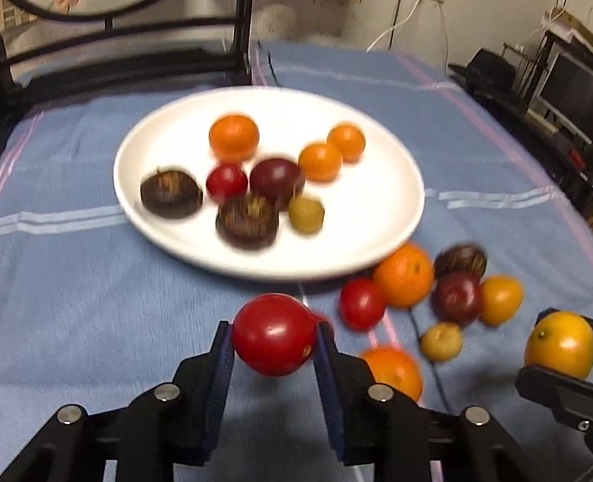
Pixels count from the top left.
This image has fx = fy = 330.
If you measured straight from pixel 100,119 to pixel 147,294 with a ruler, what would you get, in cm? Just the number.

26.1

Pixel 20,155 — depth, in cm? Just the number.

26.2

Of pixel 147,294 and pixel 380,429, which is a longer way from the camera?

pixel 147,294

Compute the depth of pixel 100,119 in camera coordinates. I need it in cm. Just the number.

31.8

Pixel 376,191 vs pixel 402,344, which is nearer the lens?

pixel 402,344

